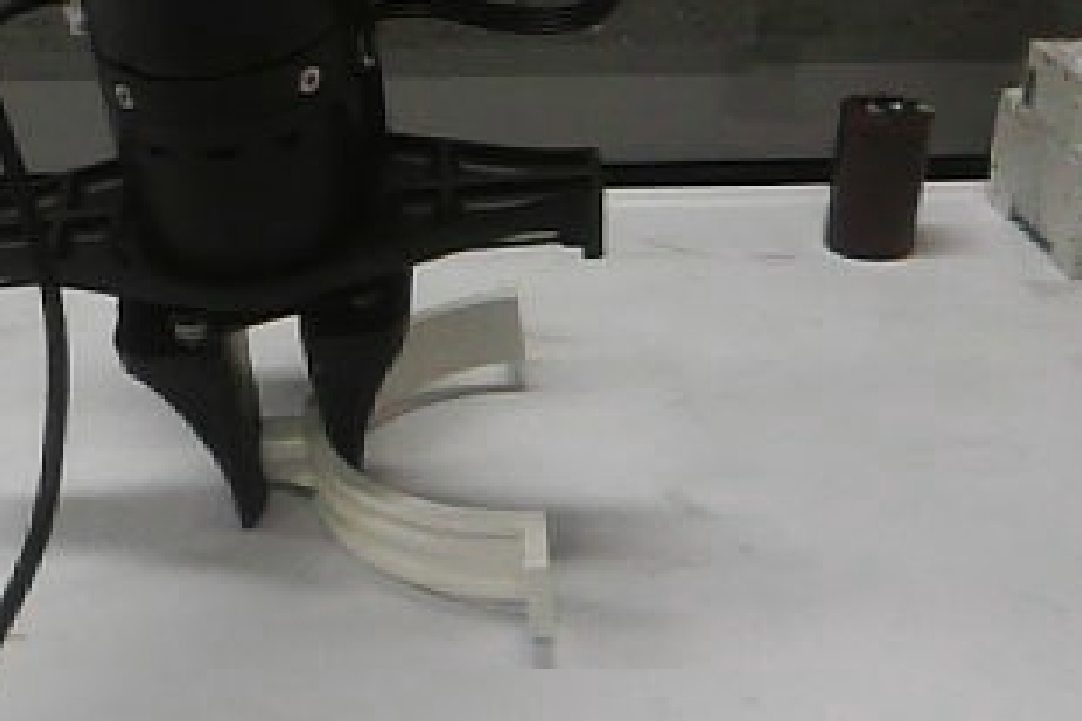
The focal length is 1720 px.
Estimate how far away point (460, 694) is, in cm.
38.2
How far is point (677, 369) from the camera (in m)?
0.524
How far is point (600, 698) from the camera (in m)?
0.378
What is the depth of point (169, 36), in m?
0.343
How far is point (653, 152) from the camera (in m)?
0.661
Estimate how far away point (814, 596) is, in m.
0.415
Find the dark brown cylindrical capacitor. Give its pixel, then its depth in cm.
(884, 141), 57.4 cm
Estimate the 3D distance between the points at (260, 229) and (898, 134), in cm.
29.2
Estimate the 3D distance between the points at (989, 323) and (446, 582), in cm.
24.4
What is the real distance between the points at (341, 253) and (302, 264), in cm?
1.0
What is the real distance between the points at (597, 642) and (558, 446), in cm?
9.3
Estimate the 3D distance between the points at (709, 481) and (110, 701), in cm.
17.6
